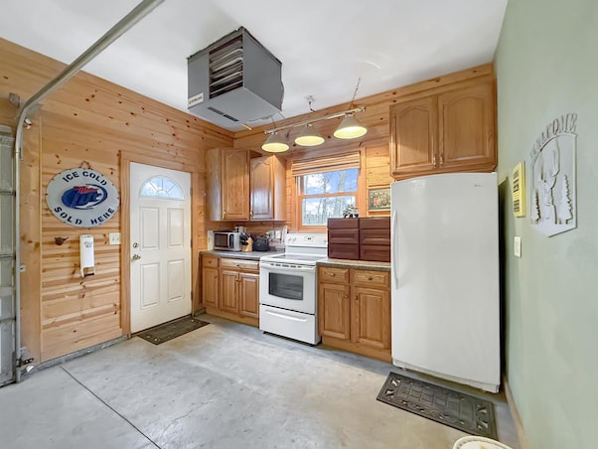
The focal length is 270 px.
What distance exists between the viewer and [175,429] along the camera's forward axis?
178cm

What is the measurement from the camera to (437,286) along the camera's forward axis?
7.42 ft

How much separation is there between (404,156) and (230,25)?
75.6 inches

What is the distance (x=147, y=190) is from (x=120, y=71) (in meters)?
1.31

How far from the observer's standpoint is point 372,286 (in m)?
2.70

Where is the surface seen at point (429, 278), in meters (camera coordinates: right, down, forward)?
(1.08, 0.45, 2.29)

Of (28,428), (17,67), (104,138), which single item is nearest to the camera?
(28,428)

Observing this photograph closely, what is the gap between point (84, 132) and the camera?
9.08 feet

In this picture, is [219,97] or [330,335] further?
[330,335]

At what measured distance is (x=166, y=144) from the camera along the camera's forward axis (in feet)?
11.6

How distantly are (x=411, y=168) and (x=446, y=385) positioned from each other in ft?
6.30

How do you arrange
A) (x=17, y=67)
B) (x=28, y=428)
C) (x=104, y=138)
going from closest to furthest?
(x=28, y=428)
(x=17, y=67)
(x=104, y=138)

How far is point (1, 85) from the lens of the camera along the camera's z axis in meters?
2.25

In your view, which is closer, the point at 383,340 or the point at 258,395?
the point at 258,395

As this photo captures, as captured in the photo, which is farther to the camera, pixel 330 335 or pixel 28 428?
pixel 330 335

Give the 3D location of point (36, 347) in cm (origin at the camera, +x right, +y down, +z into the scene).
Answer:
(-237, 110, 244)

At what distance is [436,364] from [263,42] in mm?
3038

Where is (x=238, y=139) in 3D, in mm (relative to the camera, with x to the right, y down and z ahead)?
(-1006, -1417, 4510)

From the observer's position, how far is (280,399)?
2093mm

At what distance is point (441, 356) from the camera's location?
2.26m

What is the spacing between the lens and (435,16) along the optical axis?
2052 millimetres

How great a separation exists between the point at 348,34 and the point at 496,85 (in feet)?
4.52

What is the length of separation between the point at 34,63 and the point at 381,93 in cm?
350
